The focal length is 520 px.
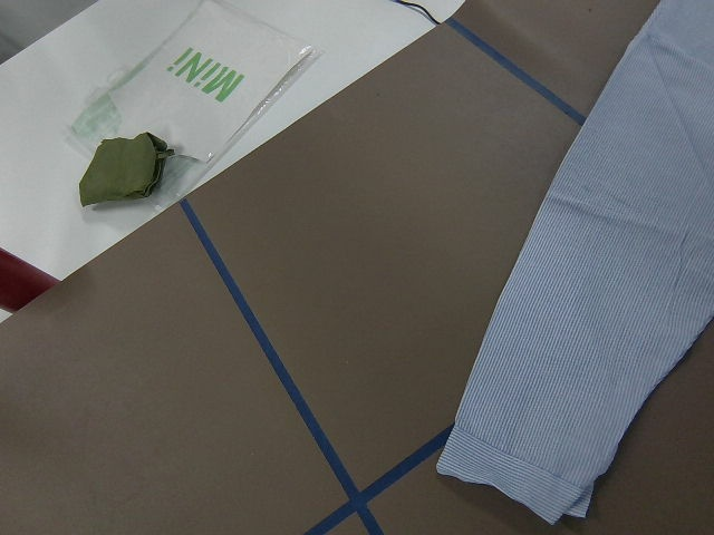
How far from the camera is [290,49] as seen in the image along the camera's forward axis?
0.845 meters

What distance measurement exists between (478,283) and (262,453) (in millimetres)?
254

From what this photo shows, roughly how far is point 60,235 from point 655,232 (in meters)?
0.785

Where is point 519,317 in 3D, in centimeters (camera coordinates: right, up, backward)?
(14.6, -4.2, -47.0)

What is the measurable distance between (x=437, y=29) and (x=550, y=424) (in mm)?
486

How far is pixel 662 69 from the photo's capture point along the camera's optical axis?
0.546 meters

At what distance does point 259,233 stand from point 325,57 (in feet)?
1.278

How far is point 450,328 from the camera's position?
0.482 metres

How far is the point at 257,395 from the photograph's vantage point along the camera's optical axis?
49.7 centimetres

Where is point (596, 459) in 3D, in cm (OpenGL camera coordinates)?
(18.5, -14.7, -40.1)

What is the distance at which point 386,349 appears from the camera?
48.7 cm

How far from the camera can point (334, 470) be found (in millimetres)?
451

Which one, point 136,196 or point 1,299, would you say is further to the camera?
point 136,196

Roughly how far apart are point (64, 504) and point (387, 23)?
0.774 m

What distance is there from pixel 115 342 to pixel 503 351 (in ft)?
1.322

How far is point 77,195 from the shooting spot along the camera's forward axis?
0.814 meters

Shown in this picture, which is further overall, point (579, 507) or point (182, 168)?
point (182, 168)

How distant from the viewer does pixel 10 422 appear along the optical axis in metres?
0.546

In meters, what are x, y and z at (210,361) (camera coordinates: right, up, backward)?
(-0.148, -0.092, -0.523)

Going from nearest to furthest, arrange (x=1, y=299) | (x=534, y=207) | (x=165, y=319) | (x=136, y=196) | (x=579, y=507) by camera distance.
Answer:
1. (x=579, y=507)
2. (x=534, y=207)
3. (x=165, y=319)
4. (x=1, y=299)
5. (x=136, y=196)

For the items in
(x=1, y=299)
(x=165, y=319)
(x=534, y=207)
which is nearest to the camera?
(x=534, y=207)

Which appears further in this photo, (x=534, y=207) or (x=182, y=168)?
(x=182, y=168)

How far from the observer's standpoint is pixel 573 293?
46.5cm
